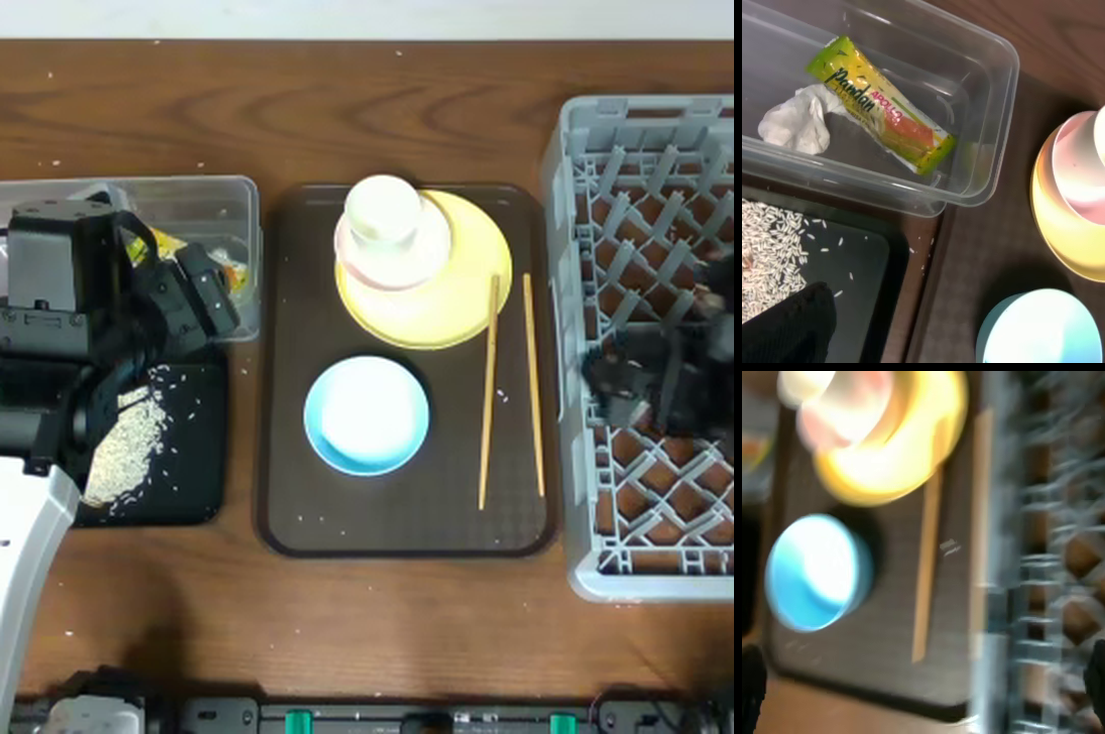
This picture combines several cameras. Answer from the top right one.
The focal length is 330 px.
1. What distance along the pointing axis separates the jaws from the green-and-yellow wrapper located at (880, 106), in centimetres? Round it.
About 21 cm.
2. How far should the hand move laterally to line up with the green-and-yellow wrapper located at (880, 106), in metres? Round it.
Estimate: 0.08 m to the left.
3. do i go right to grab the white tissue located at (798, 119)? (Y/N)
N.
